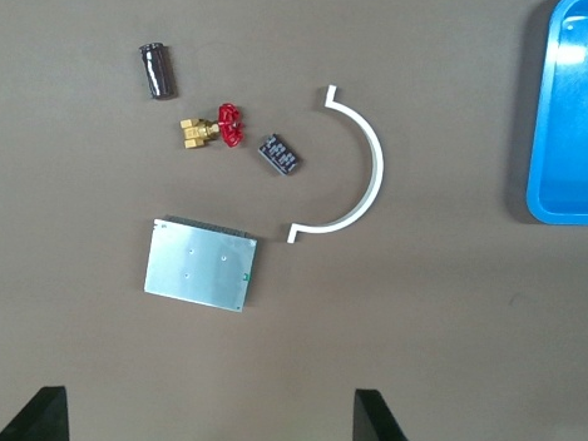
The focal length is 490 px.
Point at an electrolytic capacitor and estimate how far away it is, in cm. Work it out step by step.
Pixel: (154, 51)
Edges: (152, 42), (166, 98)
Apparent span = √((166 − 152)² + (98 − 42)²) = 58 px
True span ≈ 6.6 cm
Distance = focal length × true span ÷ apparent span = 490 × 6.6 ÷ 58 = 55.8 cm
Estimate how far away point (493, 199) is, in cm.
60.9
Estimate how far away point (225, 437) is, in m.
0.71
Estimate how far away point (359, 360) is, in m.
0.67
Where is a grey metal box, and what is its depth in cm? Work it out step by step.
Pixel: (199, 261)
Edges: (150, 252), (249, 273)
Apparent span = √((249 − 150)² + (273 − 252)²) = 101 px
True span ≈ 12.9 cm
Distance = focal length × true span ÷ apparent span = 490 × 12.9 ÷ 101 = 62.6 cm
